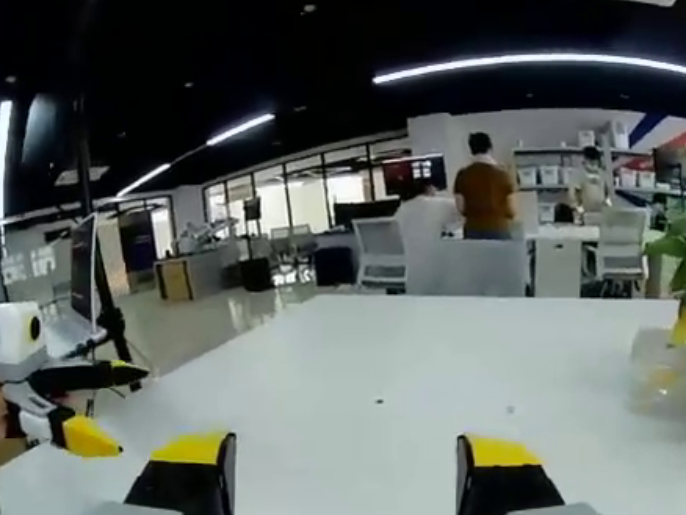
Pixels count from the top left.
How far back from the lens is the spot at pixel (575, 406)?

The spot at pixel (575, 406) sits about 0.37 metres away.

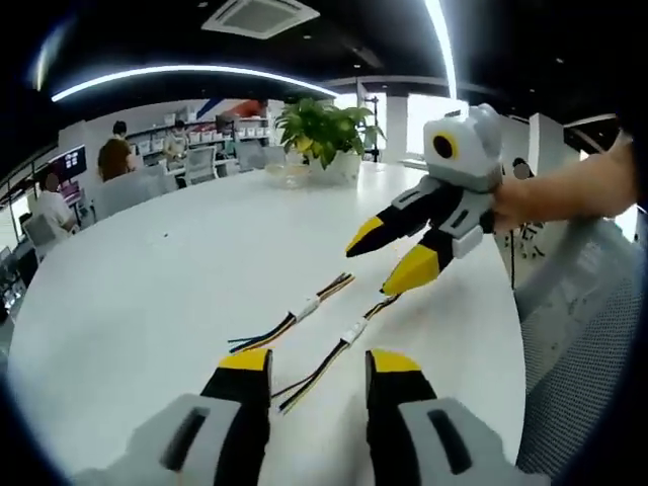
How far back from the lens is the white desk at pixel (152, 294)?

The white desk at pixel (152, 294) sits about 0.21 metres away.

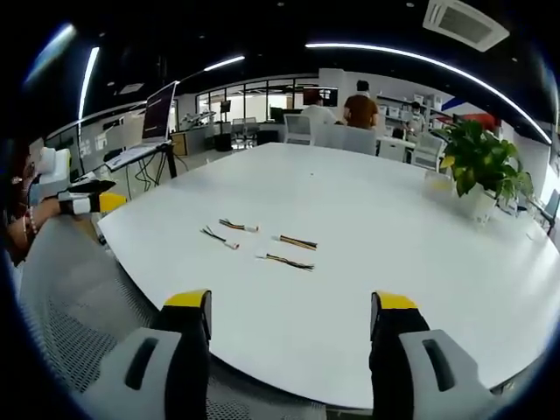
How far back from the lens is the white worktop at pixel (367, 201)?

The white worktop at pixel (367, 201) sits about 0.47 metres away.

